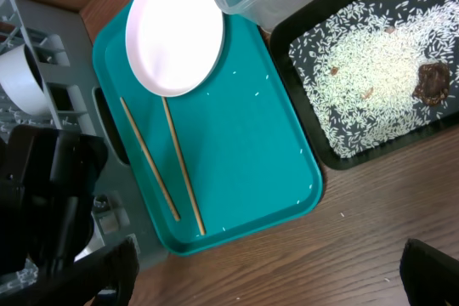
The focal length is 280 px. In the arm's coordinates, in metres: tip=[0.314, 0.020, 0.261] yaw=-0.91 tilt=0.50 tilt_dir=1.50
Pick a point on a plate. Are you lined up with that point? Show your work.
Plate: at (174, 26)
Going straight down, the gripper lands at: (351, 159)
Offset right in the image ≈ -0.267 m
Offset up in the image ≈ 0.192 m
Image right, in the arm's axes = (cos(yaw), sin(yaw)) = (cos(-0.91), sin(-0.91)) = (0.614, -0.790)
Image up, in the arm's axes = (-sin(yaw), cos(yaw)) = (0.790, 0.614)
Move = offset right · image right + offset up · image up = -0.267 · (0.614, -0.790) + 0.192 · (0.790, 0.614) = (-0.012, 0.329) m
Target = tip + move = (0.314, 0.020) + (-0.012, 0.329) = (0.302, 0.349) m
Length of the move = √((-0.012)² + 0.329²) = 0.329 m
Lined up (within 0.02 m)? 0.329 ≥ 0.02, so no
